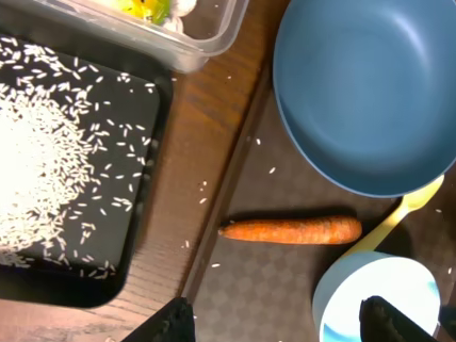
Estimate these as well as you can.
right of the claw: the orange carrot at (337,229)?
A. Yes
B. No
A.
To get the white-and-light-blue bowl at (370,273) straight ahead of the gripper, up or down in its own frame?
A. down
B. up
A.
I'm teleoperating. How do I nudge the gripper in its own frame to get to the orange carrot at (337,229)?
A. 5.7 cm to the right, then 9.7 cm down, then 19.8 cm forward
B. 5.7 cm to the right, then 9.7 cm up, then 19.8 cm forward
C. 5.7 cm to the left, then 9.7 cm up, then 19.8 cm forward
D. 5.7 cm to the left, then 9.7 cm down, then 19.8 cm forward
A.
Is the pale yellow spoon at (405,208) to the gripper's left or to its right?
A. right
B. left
A.
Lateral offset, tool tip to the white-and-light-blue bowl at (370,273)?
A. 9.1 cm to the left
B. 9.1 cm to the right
B.
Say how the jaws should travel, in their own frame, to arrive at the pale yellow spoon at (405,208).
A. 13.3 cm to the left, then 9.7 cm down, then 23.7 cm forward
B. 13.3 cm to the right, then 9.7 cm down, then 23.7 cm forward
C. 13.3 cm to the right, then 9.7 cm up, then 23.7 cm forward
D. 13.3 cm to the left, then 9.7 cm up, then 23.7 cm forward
B.
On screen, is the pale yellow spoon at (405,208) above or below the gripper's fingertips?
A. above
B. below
A.
